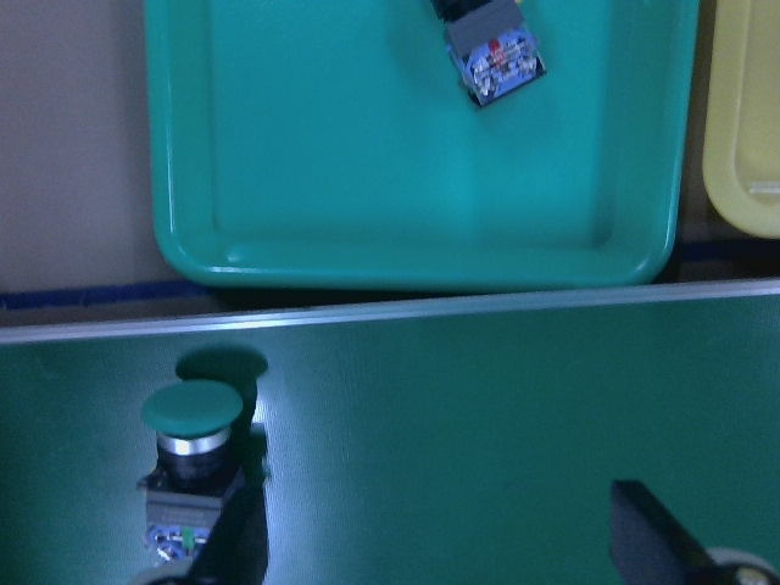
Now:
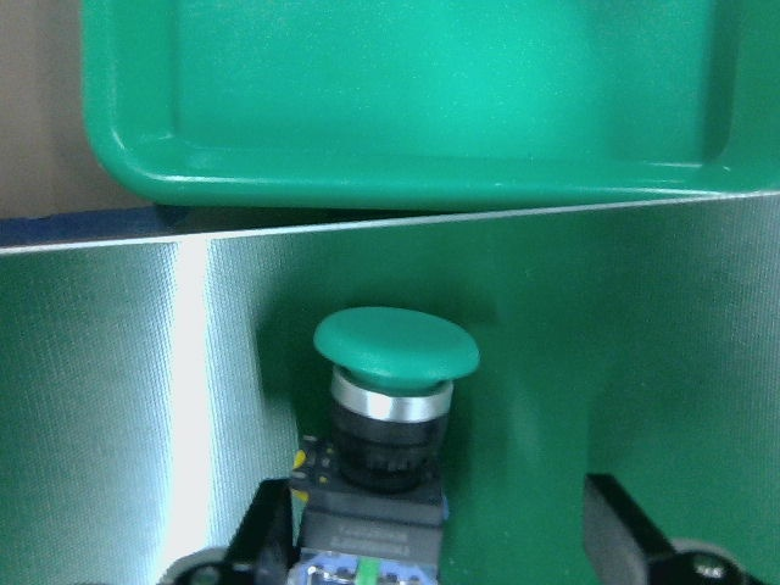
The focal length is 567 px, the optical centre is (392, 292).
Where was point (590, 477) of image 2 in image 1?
on the gripper
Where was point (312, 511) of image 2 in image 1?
moved
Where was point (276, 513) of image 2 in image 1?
on the gripper
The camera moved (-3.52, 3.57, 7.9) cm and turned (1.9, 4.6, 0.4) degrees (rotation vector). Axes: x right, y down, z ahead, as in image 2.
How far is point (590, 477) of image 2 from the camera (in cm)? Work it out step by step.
Match in image 1: it moves with the camera, so can't triangulate
Estimated depth ~ 14.5 cm
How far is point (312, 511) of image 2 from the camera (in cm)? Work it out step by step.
Match in image 1: it moved, so can't triangulate
Estimated depth ~ 13.9 cm
